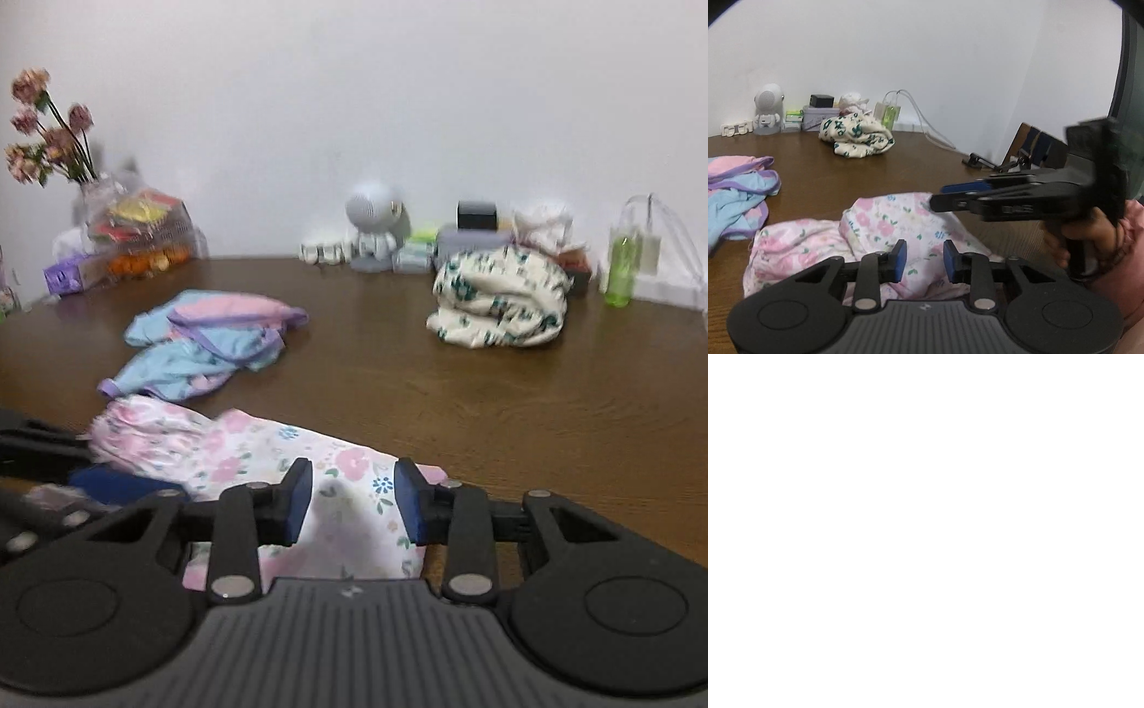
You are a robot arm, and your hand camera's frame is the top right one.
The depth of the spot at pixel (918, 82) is 0.671 meters.
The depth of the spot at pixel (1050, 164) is 0.807 meters.
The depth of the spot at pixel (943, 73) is 0.711 meters.
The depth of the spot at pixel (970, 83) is 0.820 meters.
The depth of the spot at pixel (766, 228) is 0.126 meters.
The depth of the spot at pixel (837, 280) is 0.077 meters.
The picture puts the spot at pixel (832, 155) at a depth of 0.379 meters.
